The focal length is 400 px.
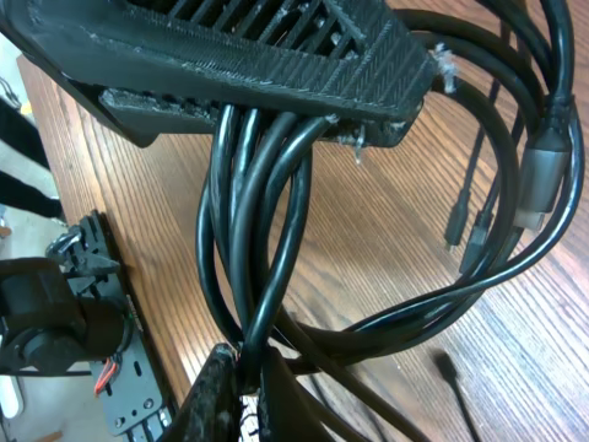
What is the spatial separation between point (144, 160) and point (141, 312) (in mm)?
194

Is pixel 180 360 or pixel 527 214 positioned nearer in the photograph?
pixel 527 214

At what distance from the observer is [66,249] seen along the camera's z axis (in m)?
0.464

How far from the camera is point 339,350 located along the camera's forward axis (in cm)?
12.5

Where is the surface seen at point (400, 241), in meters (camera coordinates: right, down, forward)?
(0.096, 0.018, 0.374)

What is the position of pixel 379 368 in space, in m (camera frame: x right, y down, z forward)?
(0.072, 0.127, 0.349)

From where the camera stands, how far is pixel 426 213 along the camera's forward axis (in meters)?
0.374

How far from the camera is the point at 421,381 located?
0.337 metres

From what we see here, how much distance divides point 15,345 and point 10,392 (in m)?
1.549

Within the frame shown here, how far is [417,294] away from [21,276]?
329 millimetres

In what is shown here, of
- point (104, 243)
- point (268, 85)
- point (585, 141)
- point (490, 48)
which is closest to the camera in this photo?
point (268, 85)

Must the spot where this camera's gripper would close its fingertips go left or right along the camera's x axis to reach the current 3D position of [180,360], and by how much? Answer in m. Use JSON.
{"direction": "left", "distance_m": 0.109}

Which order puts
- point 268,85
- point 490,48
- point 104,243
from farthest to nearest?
point 104,243 → point 490,48 → point 268,85

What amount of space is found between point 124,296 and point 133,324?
0.034m

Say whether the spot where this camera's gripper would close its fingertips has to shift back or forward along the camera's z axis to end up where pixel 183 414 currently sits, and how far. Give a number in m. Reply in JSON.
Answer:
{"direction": "back", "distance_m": 0.034}

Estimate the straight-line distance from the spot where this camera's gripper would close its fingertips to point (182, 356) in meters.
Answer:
0.348

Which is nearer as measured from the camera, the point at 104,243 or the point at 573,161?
the point at 573,161

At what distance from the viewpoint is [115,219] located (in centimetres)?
48.5

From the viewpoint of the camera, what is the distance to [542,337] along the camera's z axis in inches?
12.69

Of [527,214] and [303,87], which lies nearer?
[303,87]

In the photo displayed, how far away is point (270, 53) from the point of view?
3.14 inches

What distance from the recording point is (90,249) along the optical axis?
453 millimetres

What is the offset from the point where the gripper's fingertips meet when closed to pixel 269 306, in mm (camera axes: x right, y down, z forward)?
(3, -14, 2)

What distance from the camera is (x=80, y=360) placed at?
0.337m

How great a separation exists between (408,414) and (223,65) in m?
0.334

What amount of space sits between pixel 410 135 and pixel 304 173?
330mm

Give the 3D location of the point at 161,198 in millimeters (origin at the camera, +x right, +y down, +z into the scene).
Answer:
(-162, -28, 472)
